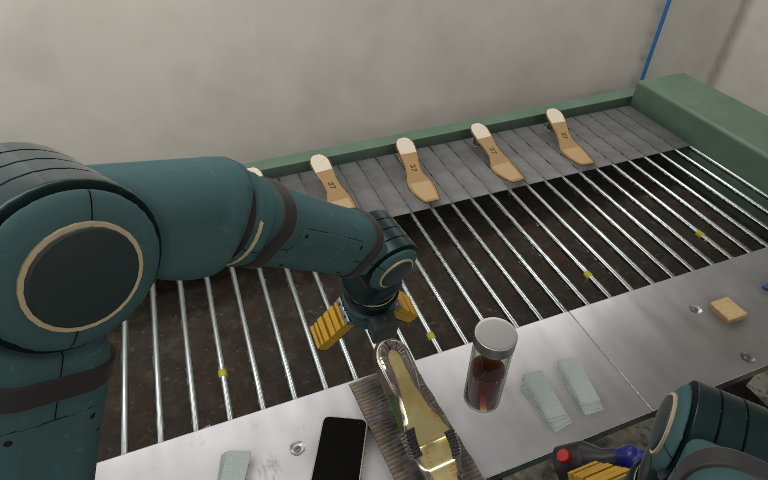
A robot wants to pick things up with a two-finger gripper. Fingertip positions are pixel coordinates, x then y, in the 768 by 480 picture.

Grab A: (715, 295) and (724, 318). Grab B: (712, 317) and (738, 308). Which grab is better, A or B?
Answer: B

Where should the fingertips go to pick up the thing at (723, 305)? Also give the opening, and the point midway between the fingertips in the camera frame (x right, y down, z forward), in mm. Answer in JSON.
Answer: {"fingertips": [[704, 303], [747, 323]], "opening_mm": 82, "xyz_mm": [703, 150, 1058]}

